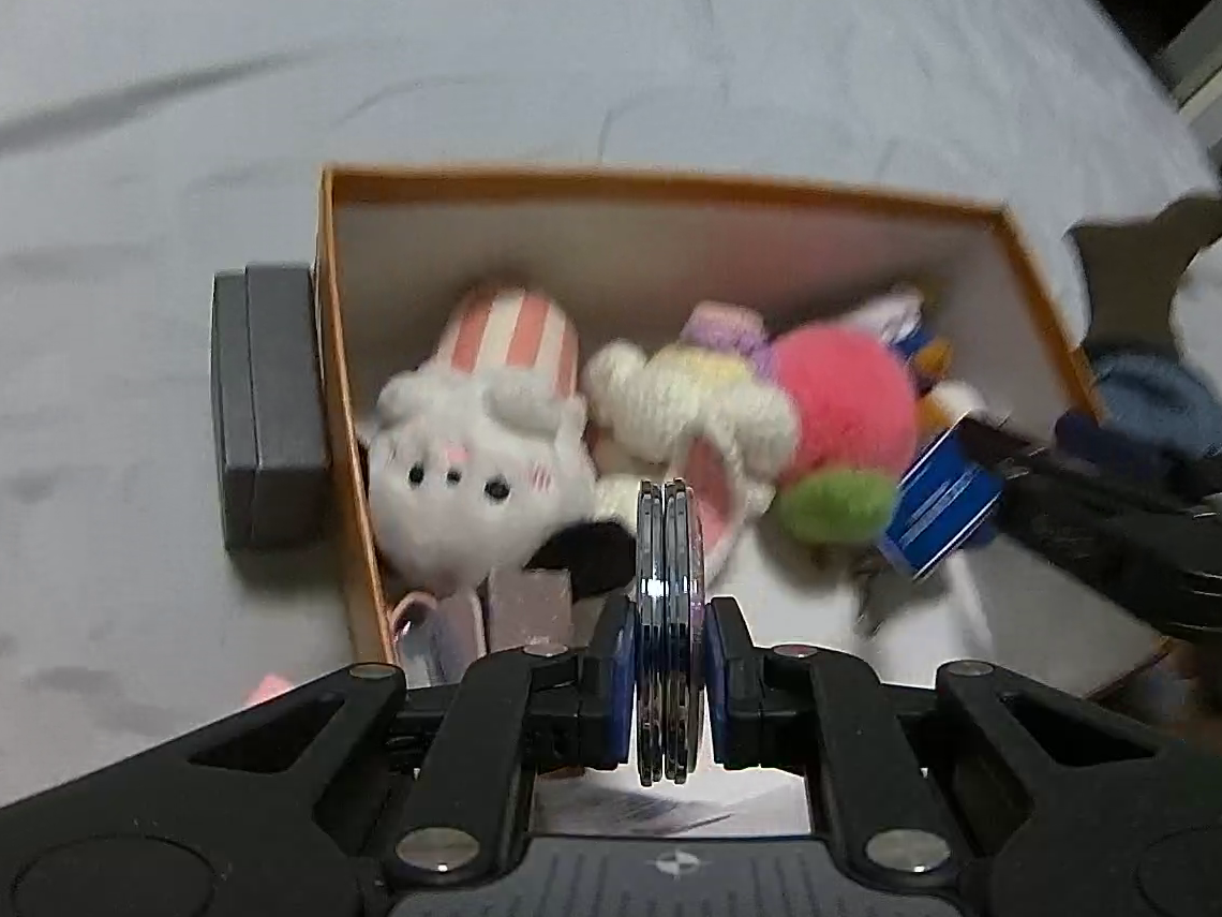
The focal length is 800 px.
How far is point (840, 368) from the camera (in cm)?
32.3
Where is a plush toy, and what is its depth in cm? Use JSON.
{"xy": [852, 389], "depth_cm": 32.0}
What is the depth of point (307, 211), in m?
0.334
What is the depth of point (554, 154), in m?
0.410
